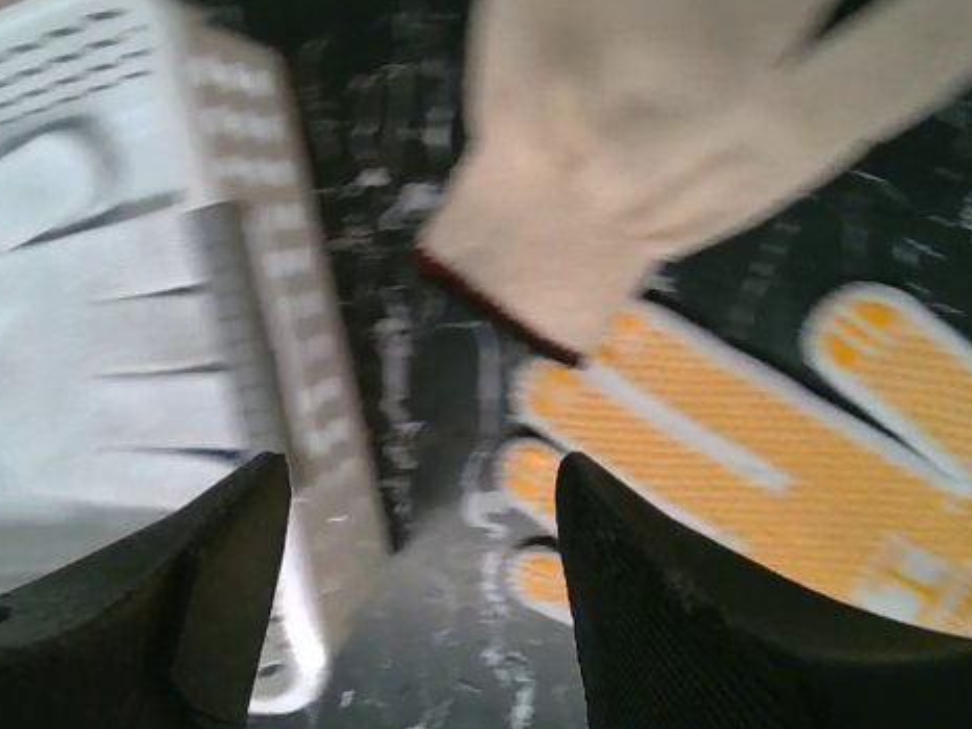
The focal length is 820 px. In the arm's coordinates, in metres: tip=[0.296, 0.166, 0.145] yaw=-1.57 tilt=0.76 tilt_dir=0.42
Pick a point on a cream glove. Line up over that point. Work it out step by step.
Cream glove: pixel (658, 103)
Going straight down, the gripper lands at: (566, 357)
Gap right in the image: about 0.025 m
Gap up in the image: about 0.078 m
Image right, in the arm's axes = (cos(yaw), sin(yaw)) = (cos(-1.57), sin(-1.57)) = (0.001, -1.000)
Image up, in the arm's axes = (-sin(yaw), cos(yaw)) = (1.000, 0.001)
Move = gap right * image right + gap up * image up = 0.025 * (0.001, -1.000) + 0.078 * (1.000, 0.001) = (0.078, -0.025) m
Goal = tip + move = (0.296, 0.166) + (0.078, -0.025) = (0.374, 0.141) m
Length of the move = sqrt(0.078^2 + (-0.025)^2) = 0.082 m
Lined up before moving (within 0.02 m)? 0.082 >= 0.02, so no
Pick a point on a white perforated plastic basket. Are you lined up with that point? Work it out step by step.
White perforated plastic basket: pixel (188, 103)
Going straight down, the gripper lands at: (566, 357)
Gap right in the image: about -0.083 m
Gap up in the image: about 0.073 m
Image right, in the arm's axes = (cos(yaw), sin(yaw)) = (cos(-1.57), sin(-1.57)) = (0.001, -1.000)
Image up, in the arm's axes = (-sin(yaw), cos(yaw)) = (1.000, 0.001)
Move = gap right * image right + gap up * image up = -0.083 * (0.001, -1.000) + 0.073 * (1.000, 0.001) = (0.073, 0.083) m
Goal = tip + move = (0.296, 0.166) + (0.073, 0.083) = (0.369, 0.249) m
Length of the move = sqrt(0.073^2 + 0.083^2) = 0.111 m
Lined up (within 0.02 m)? 0.111 >= 0.02, so no
